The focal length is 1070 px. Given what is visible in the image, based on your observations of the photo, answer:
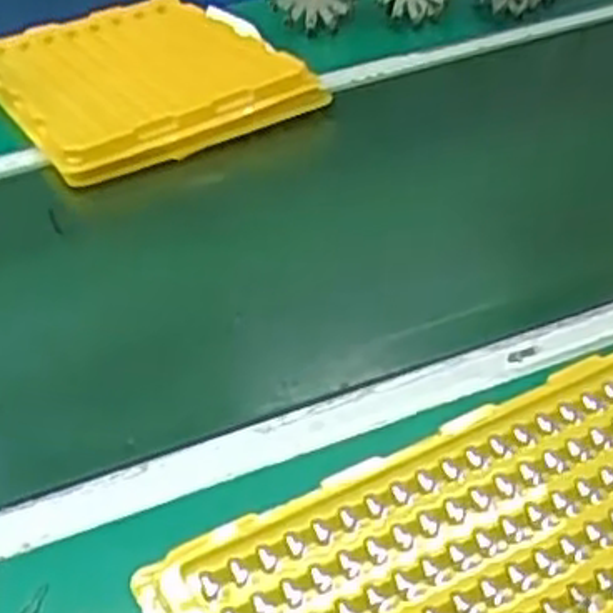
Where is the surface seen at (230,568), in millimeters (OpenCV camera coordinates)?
(-39, 134, 544)

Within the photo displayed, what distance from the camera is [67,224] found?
91.0cm

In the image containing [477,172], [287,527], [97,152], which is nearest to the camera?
[287,527]

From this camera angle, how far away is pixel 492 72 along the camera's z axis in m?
1.054

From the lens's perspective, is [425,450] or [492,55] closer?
[425,450]

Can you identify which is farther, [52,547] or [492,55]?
[492,55]

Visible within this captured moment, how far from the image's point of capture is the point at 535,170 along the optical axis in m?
1.051

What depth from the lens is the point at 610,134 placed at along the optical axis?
106.4 cm

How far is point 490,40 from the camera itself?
42.03 inches

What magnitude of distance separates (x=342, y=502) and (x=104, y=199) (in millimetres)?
459

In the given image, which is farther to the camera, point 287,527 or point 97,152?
point 97,152

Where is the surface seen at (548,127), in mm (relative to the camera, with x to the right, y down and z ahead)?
(235, -173, 1048)

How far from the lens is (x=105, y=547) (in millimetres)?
593

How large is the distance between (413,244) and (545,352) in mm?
423

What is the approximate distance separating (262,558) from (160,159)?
0.491 meters

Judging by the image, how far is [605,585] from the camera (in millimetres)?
508

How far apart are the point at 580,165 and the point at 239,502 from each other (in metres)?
0.599

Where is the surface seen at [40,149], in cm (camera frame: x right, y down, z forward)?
(-23.5, -13.9, 96.3)

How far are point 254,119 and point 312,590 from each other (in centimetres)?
54.2

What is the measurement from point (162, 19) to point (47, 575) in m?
0.739

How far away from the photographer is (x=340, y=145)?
1.017m

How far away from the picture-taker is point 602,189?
3.538ft

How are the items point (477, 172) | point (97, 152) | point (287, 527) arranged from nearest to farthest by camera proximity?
1. point (287, 527)
2. point (97, 152)
3. point (477, 172)
